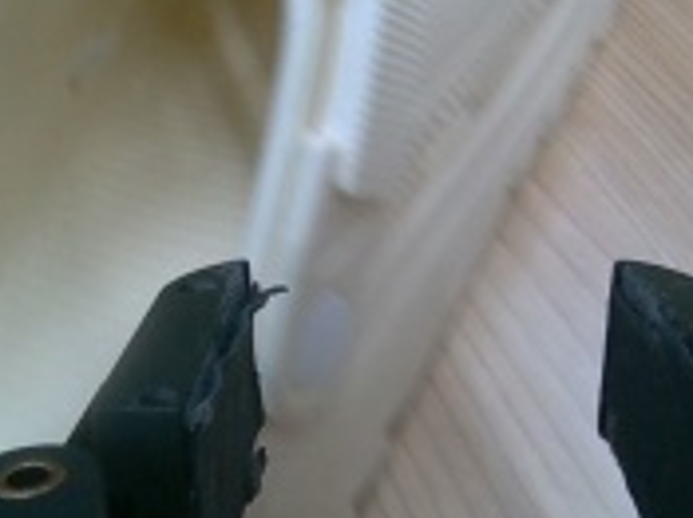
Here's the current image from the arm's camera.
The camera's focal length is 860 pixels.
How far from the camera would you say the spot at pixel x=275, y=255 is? It's roughly 12.0 centimeters from the lens.
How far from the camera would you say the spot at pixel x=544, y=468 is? It's roughly 16.2 centimeters from the lens.
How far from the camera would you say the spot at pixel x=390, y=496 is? It's roughly 16.6 centimeters from the lens.
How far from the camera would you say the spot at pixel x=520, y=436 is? It's roughly 16.6 centimeters from the lens.
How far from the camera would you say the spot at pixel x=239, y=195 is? It's roughly 20.0 centimeters from the lens.
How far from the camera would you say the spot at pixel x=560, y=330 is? It's roughly 17.5 centimeters from the lens.
